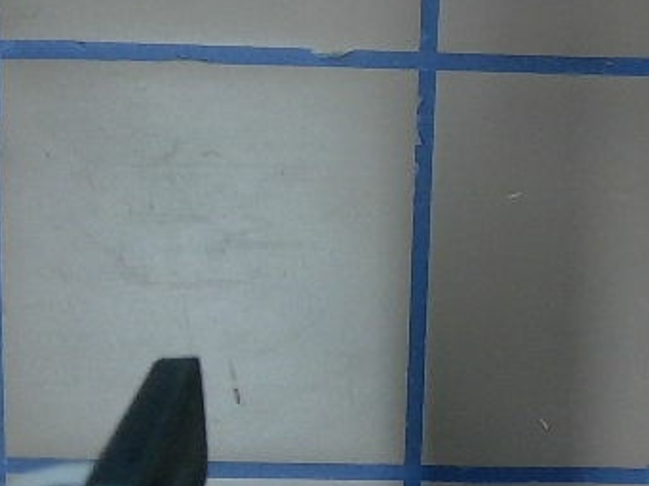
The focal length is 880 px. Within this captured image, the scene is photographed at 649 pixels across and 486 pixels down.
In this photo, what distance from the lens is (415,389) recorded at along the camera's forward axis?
1.671 ft

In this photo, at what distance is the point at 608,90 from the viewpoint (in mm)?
476

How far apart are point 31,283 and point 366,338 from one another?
0.624 feet

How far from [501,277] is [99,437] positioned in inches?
9.66

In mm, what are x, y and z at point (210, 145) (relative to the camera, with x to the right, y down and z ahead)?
(-63, -54, 495)

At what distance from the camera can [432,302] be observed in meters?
0.50

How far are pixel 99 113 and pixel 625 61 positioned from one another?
0.961 ft

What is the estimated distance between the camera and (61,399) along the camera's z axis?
523mm

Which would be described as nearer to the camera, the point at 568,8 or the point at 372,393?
the point at 568,8

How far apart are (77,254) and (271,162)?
120mm

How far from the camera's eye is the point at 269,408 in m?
0.52

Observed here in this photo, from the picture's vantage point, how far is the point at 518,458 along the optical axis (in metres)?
0.51

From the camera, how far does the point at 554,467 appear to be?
0.51m

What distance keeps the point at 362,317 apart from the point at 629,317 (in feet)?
0.50

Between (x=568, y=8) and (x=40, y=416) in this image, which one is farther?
(x=40, y=416)

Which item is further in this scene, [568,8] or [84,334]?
[84,334]

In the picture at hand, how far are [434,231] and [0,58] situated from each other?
0.26m

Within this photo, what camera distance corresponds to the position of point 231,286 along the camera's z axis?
19.94 inches

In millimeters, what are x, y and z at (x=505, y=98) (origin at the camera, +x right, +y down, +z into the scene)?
(100, -80, 480)

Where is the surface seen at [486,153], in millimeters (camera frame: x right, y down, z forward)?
(90, -50, 486)

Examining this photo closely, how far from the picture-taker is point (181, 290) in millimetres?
509
